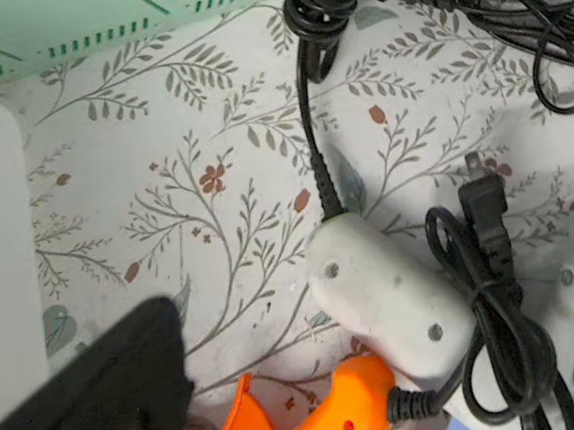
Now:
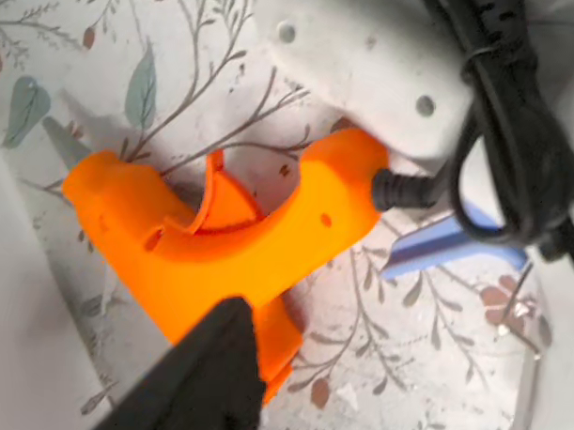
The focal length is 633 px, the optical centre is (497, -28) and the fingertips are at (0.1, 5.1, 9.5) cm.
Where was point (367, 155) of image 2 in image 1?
[382, 375]
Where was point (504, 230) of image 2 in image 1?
[508, 410]
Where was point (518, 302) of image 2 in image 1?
out of view
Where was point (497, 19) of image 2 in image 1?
[499, 262]
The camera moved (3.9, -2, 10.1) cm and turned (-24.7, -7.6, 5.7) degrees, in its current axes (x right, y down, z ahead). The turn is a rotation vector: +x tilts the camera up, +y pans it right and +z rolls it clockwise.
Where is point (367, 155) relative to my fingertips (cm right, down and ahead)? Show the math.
Match in image 1: (382, 375)
Lens distortion: small
With the camera's turn undone = (382, 375) rotated by (24.7, 7.6, -5.7) degrees = (501, 60)
Disparity in x = 501 - 367 = 134 px
Pixels from centre = 501 - 497 = 4 px
Depth = (focal length * move right - pixels from centre * move ahead) / disparity = (633 * 3.9 - 4 * 10.1) / 134 = (2468.7 - 40.4) / 134 = 2428.3 / 134 = 18.1 cm
Right of the camera ≈ -3.7 cm
Down from the camera ≈ 4.9 cm
Offset = (right, down, depth) - fingertips = (-3.7, 4.9, 18.1) - (0.1, 5.1, 9.5) = (-3.8, -0.2, 8.6) cm
If I closed now, would that point be between the fingertips? no
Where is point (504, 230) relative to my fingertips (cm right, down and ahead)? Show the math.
Match in image 1: (508, 410)
Lens distortion: small, but non-square pixels can throw off triangulation
Estimated depth ≈ 14.0 cm
Right of the camera ≈ 0.2 cm
Down from the camera ≈ 5.3 cm
Offset = (right, down, depth) - fingertips = (0.2, 5.3, 14.0) - (0.1, 5.1, 9.5) = (0.1, 0.2, 4.5) cm
If I closed now, would that point be between the fingertips? no
